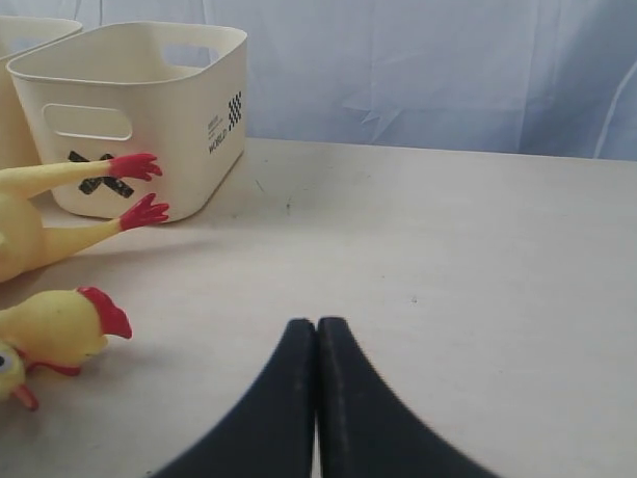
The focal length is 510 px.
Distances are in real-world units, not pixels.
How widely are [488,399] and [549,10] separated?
1.691ft

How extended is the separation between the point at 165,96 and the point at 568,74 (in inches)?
20.41

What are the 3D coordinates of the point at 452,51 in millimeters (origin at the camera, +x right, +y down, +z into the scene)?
(178, -249, 676)

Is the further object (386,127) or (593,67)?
(386,127)

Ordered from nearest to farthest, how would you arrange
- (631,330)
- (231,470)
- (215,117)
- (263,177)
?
(231,470)
(631,330)
(215,117)
(263,177)

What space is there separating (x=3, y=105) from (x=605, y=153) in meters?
0.719

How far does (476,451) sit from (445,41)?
53.7 cm

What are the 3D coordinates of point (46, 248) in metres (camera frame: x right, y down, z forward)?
(-0.224, 0.008, 0.425)

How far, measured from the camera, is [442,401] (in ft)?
1.083

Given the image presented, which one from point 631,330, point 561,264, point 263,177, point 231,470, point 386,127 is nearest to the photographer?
point 231,470

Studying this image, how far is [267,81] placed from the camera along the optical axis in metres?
0.753

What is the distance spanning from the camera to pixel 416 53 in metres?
0.687

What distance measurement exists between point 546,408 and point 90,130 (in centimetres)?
41.4

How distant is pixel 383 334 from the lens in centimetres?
37.8

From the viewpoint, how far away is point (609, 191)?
56.7 centimetres

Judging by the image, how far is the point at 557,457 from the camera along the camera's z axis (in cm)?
30.0

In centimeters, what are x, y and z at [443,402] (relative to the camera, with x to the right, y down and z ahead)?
(7.8, 10.3, 32.9)

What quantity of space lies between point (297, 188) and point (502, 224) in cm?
21.6

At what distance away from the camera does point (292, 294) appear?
413 millimetres

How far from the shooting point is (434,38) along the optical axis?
672 millimetres

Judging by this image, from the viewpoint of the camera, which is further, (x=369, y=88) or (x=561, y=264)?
(x=369, y=88)

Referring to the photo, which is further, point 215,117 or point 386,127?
point 386,127

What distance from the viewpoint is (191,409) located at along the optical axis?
12.65 inches
